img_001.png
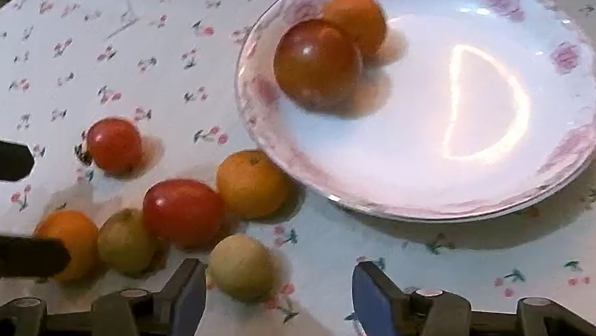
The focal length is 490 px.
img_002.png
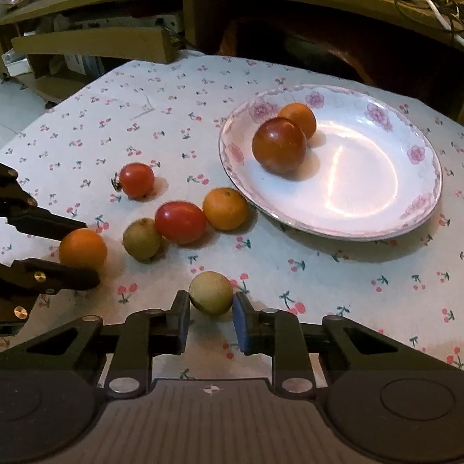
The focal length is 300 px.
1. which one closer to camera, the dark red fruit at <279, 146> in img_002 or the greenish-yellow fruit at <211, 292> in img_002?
The greenish-yellow fruit
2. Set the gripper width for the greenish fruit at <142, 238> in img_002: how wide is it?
26 mm
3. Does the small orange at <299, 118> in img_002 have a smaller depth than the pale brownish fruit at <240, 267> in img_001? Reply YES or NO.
NO
